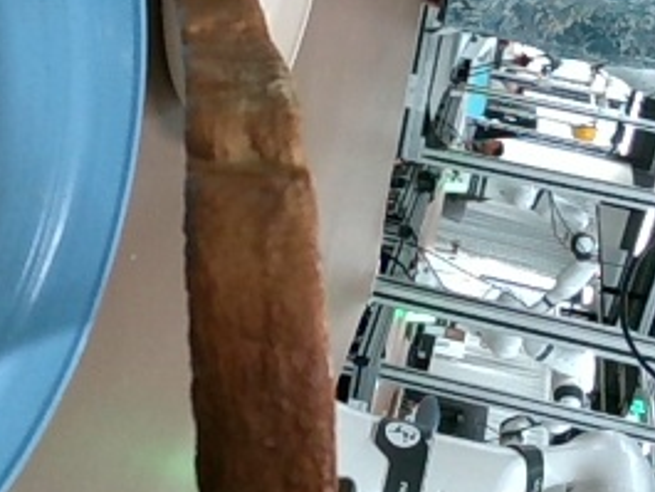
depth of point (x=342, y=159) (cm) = 98.7
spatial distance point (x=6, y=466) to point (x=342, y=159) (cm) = 72.4
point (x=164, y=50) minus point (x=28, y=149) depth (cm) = 10.7
